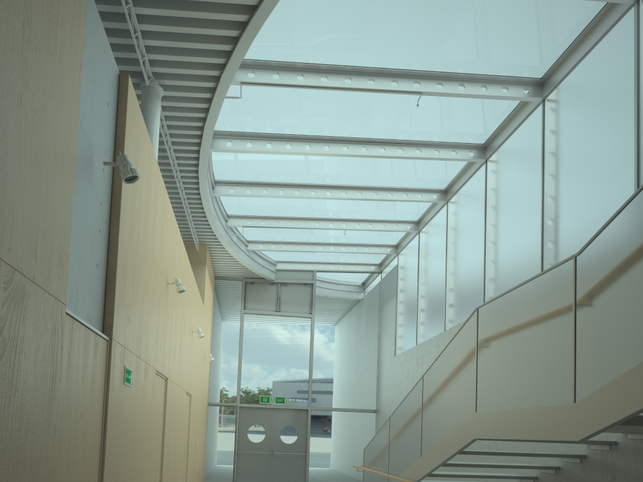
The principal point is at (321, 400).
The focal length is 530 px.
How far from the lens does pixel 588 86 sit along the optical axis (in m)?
6.13

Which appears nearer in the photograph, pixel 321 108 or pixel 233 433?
pixel 321 108

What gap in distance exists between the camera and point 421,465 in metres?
6.42

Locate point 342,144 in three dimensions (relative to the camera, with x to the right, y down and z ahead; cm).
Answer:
(33, -405, 842)

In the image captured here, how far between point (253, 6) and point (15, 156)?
13.0 feet

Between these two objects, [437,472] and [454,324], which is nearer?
[437,472]

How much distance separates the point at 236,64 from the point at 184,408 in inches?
202

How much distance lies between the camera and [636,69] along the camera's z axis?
5341 millimetres

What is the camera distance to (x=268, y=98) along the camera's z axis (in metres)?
7.23

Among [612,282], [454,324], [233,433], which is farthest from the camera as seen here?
[233,433]

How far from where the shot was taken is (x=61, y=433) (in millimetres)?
3063

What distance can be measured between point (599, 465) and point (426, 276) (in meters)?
6.82

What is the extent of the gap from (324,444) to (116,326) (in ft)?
36.6

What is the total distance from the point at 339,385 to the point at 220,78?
384 inches

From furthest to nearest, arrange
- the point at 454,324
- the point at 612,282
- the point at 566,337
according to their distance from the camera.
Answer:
the point at 454,324, the point at 566,337, the point at 612,282

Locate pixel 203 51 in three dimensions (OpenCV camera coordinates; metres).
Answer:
(-1.25, -3.68, 5.62)

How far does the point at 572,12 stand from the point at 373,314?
9824mm

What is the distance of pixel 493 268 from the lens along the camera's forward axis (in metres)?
8.33

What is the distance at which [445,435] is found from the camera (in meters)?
5.76

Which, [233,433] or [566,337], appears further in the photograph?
[233,433]

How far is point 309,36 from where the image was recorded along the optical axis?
606cm

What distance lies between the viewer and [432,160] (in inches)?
361

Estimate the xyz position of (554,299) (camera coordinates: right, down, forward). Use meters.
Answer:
(1.67, -0.72, 3.81)
